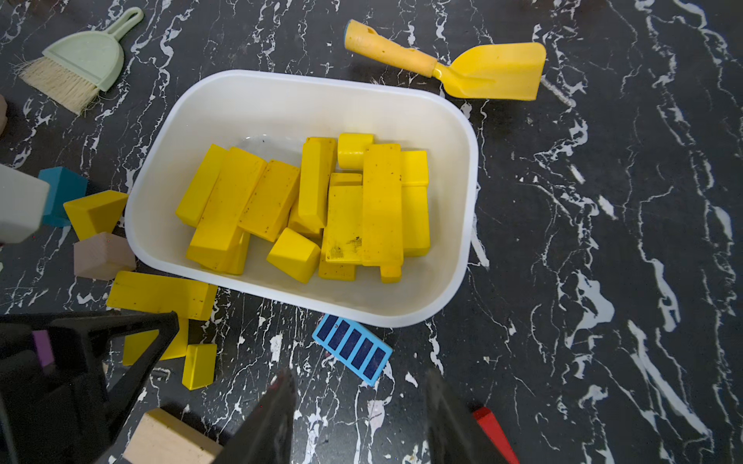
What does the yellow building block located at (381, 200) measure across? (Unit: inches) The span of the yellow building block located at (381, 200) from edge to edge is 1.1 in.
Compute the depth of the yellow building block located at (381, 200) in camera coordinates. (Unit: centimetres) In this image, the depth of the yellow building block located at (381, 200) is roughly 19.6 cm.
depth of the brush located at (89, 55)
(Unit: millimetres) The brush located at (89, 55) lies at roughly 329 mm from the camera.
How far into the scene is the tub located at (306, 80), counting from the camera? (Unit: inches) The range from the camera to the tub located at (306, 80) is 8.3 in.
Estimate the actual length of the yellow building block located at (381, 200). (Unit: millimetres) The estimate for the length of the yellow building block located at (381, 200) is 91 mm.
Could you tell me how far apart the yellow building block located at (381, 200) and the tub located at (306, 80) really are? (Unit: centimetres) Measured in 3D, the distance from the yellow building block located at (381, 200) to the tub located at (306, 80) is 11.2 cm.
